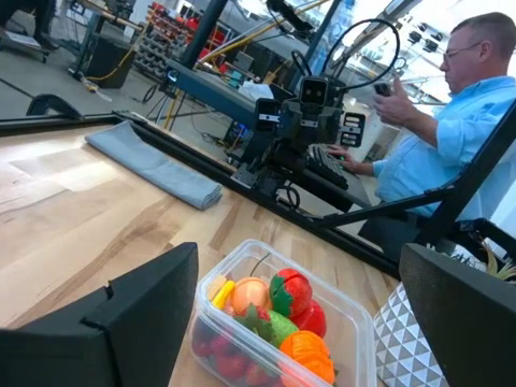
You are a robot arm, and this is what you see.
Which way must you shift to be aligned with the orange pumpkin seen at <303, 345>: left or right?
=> right
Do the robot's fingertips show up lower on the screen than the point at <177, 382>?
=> no
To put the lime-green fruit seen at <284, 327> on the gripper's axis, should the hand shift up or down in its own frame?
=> down
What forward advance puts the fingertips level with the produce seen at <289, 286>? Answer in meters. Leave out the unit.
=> 0.203
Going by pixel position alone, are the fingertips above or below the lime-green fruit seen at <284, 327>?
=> above
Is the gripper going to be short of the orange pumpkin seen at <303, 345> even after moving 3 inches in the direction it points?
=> yes
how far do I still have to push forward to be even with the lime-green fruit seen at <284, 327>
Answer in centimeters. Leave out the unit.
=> 16.8
